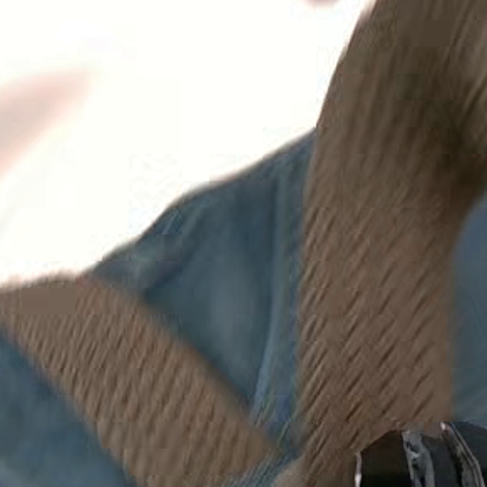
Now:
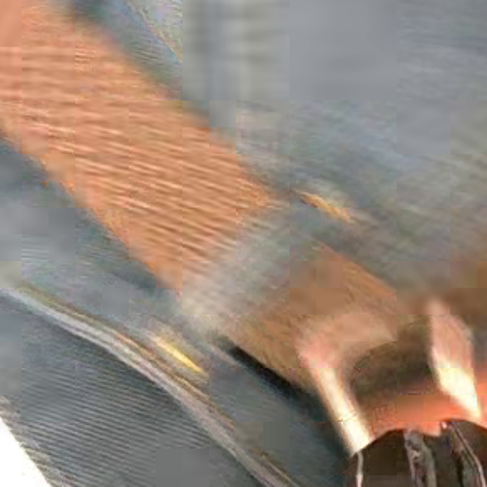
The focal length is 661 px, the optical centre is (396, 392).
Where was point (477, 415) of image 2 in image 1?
out of view
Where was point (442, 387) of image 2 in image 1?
out of view
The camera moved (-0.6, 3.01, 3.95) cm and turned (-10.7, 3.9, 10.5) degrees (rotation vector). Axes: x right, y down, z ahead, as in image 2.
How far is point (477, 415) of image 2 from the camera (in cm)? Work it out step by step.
Match in image 1: out of view, so can't triangulate
Estimated depth ~ 10.7 cm
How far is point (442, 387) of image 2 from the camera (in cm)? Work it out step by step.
Match in image 1: out of view, so can't triangulate
Estimated depth ~ 10.7 cm
